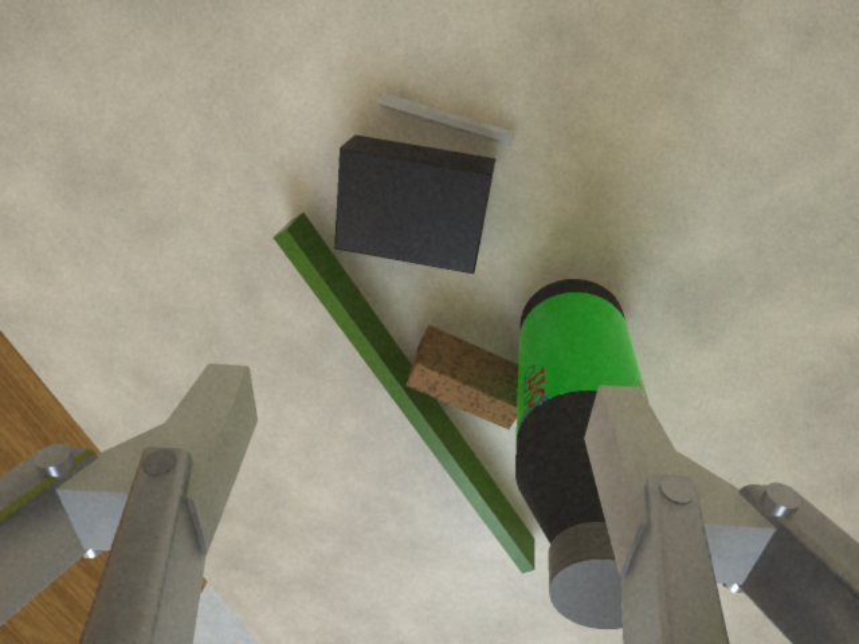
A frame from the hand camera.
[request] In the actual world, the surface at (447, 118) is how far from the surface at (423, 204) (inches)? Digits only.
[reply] 1.5
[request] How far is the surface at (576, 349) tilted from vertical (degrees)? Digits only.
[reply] 0
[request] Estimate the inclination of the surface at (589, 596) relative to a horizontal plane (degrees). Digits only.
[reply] 0
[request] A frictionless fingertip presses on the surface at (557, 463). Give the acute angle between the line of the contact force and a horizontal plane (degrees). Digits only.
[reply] 22
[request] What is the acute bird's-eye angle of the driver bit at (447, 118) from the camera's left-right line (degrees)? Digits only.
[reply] 15
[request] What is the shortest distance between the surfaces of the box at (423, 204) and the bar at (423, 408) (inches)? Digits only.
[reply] 0.6
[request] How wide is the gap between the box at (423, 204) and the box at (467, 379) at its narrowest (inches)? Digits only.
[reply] 1.8
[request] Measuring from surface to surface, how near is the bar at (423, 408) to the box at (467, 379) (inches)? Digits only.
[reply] 0.4
